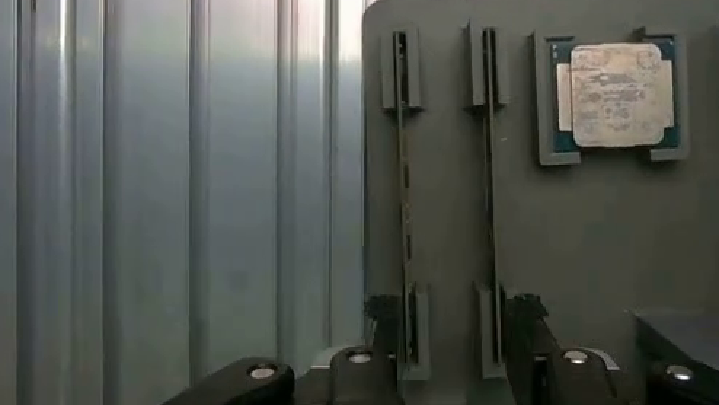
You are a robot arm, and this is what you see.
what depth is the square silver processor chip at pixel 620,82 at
The camera is 0.239m from the square silver processor chip at pixel 620,82.

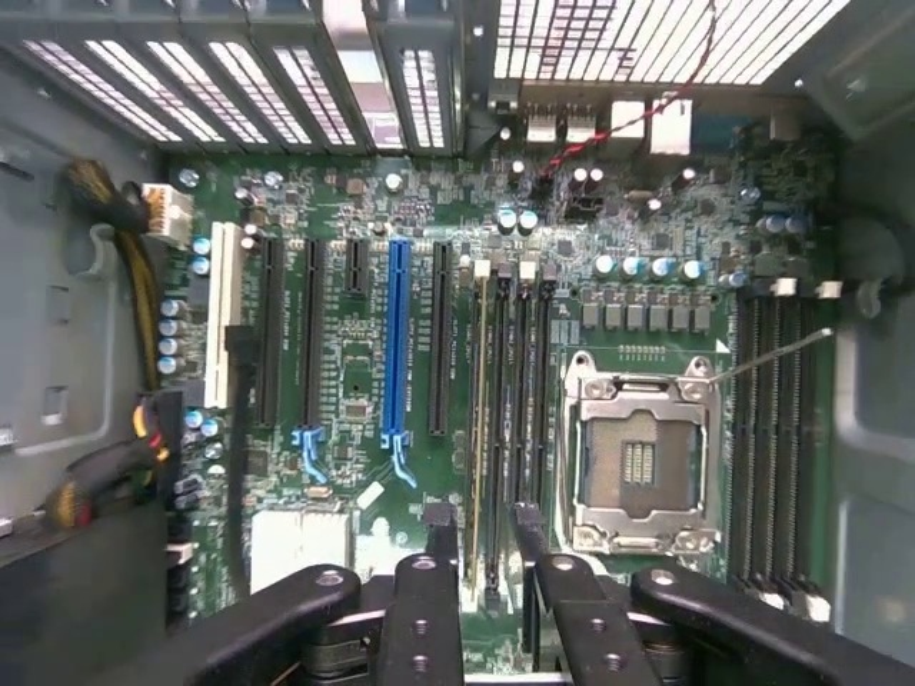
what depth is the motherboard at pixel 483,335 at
The camera is 0.266m from the motherboard at pixel 483,335.

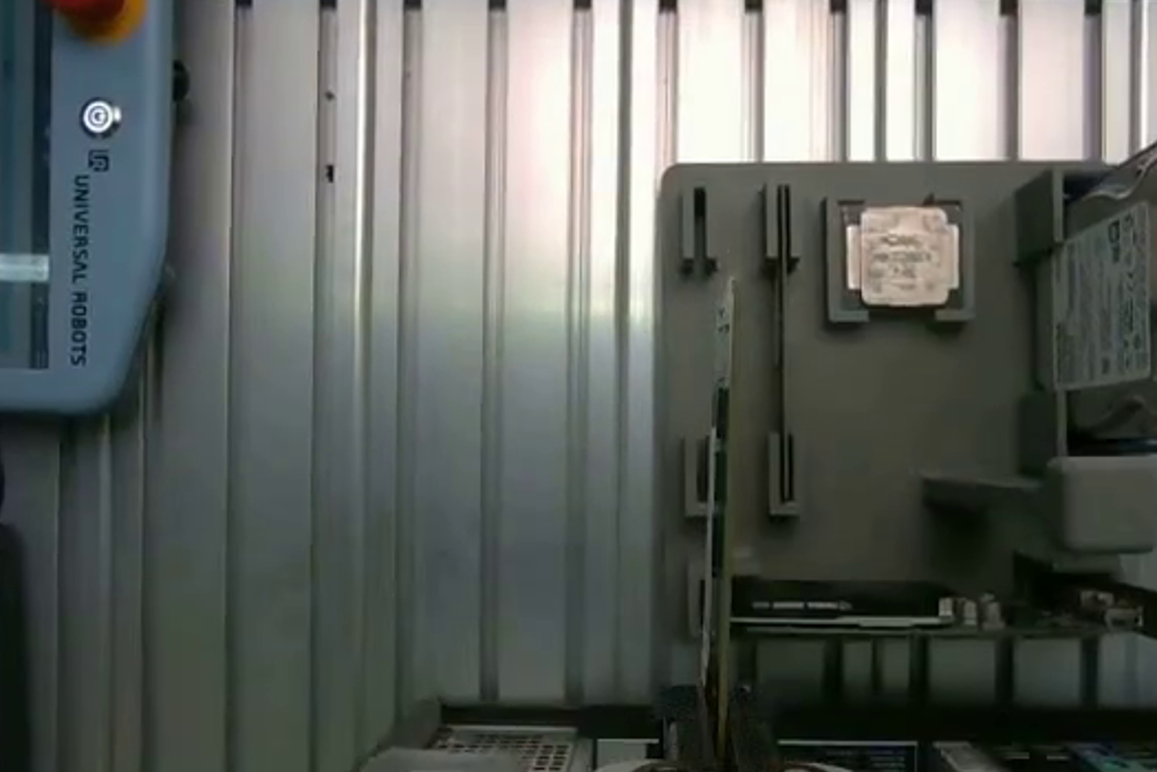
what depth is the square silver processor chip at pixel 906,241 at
The camera is 0.378m from the square silver processor chip at pixel 906,241.

